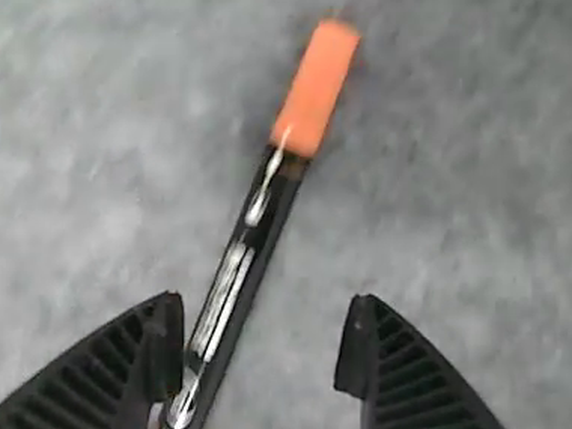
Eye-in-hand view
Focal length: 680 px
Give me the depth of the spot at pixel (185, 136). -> About 153 mm
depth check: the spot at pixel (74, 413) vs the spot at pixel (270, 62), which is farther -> The spot at pixel (270, 62)
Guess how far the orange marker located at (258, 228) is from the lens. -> About 148 mm
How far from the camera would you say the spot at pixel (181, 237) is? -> About 156 mm
